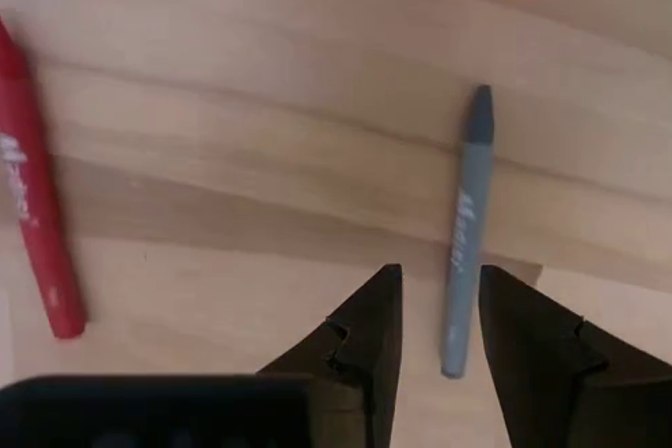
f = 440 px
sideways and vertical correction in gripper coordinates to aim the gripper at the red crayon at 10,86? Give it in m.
Move 0.106 metres left and 0.046 metres up.
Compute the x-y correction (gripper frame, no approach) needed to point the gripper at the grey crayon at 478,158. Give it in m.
You'd move 0.010 metres right and 0.026 metres up.
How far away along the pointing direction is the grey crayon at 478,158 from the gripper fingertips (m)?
Looks like 0.019 metres.
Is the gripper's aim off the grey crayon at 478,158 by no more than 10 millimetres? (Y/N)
N
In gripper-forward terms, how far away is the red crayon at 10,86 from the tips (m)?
Approximately 0.013 metres.
